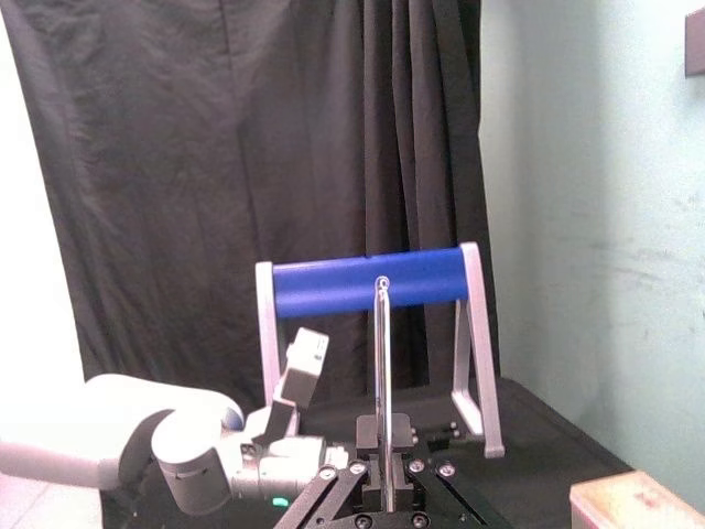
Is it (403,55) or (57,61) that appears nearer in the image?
(403,55)

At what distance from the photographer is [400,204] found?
43.42 inches

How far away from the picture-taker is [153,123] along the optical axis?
1.280m

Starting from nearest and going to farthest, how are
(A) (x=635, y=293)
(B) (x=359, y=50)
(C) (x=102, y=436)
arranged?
1. (C) (x=102, y=436)
2. (A) (x=635, y=293)
3. (B) (x=359, y=50)

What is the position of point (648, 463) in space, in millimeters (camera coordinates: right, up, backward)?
(587, -387, -865)

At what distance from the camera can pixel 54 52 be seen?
1292 mm

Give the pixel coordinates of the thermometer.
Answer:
(380, 352)

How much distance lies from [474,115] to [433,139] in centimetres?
9.9

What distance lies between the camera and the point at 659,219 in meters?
0.761

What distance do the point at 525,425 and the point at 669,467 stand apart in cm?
40.8

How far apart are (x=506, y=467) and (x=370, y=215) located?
0.705m

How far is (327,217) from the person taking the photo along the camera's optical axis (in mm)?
1225

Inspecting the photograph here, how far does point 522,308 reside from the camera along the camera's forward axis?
1276 mm

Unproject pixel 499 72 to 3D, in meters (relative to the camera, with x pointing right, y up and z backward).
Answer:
(0.404, 0.565, -1.220)

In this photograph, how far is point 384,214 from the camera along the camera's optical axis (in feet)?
3.616

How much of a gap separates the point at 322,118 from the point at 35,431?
101.2 centimetres

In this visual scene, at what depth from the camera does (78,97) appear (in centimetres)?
130.7
